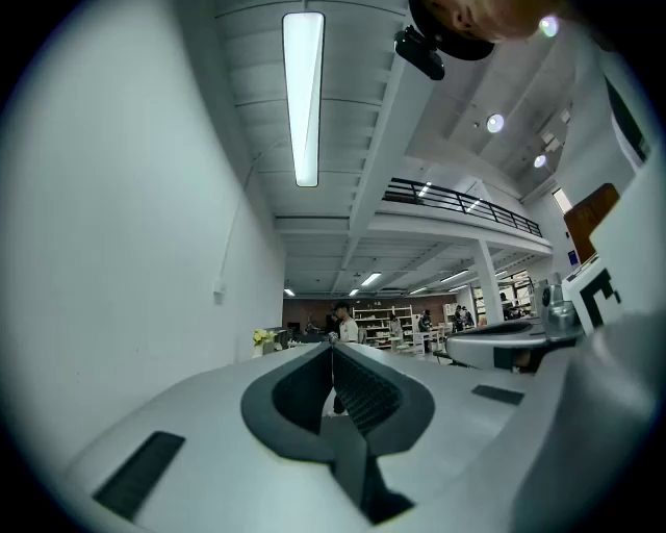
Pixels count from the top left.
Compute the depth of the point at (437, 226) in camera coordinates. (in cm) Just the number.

227.4

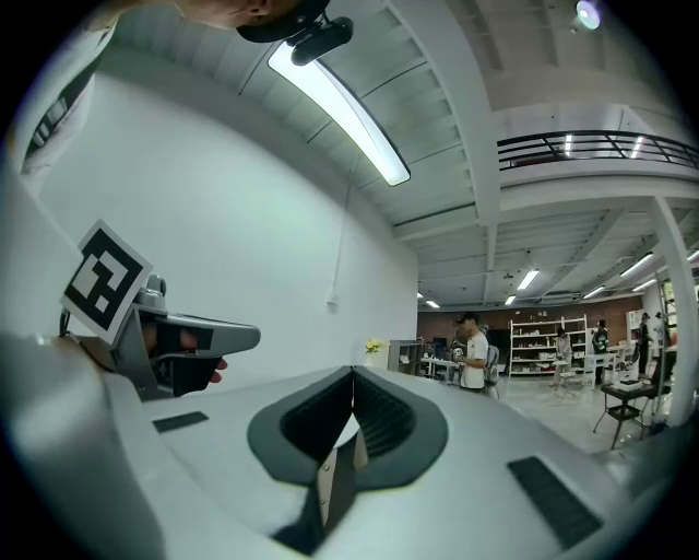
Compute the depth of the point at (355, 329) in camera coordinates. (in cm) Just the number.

143.7

